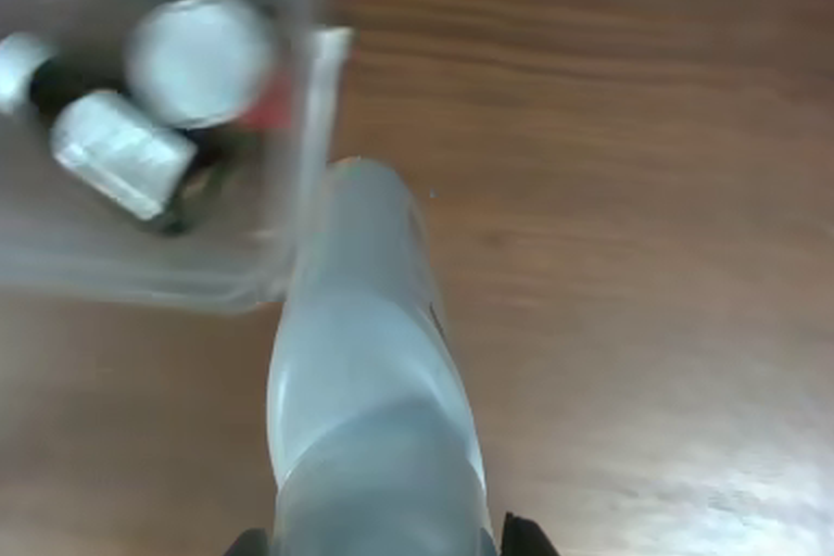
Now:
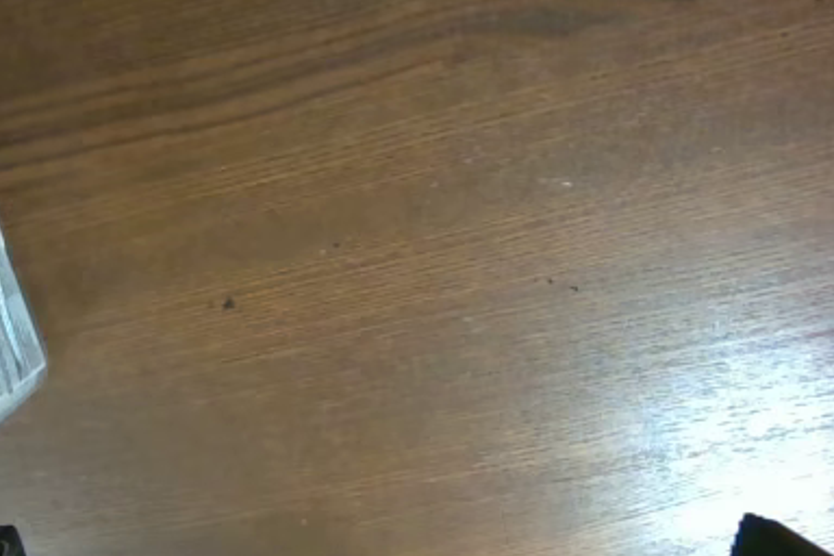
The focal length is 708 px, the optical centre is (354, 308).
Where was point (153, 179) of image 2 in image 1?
[477, 103]
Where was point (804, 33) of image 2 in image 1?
out of view
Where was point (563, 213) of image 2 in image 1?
out of view
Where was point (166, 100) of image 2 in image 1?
[520, 37]
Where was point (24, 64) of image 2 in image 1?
out of view
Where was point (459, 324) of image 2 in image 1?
[697, 331]
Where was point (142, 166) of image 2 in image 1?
[472, 88]
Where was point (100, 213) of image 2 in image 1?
[416, 117]
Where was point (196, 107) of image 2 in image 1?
[544, 53]
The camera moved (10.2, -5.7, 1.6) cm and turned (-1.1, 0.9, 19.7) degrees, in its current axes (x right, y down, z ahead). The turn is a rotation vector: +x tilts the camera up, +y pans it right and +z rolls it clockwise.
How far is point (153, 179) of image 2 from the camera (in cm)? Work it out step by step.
Match in image 1: (477, 103)
Lens distortion: small
Without the rotation = (477, 103) rotated by (1.1, -0.9, -19.7) degrees = (388, 61)
Disparity in x = 388 − 153 = 235 px
Pixels from centre = 388 − 354 = 34 px
Depth = (focal length × move right − pixels from centre × move ahead) ÷ disparity = (708 × 10.2 − 34 × 1.6) ÷ 235 = (7221.6 − 54.4) ÷ 235 = 7167.2 ÷ 235 = 30.5 cm
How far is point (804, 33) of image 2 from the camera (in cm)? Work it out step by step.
Match in image 1: out of view, so can't triangulate
Estimated depth ≈ 28.1 cm
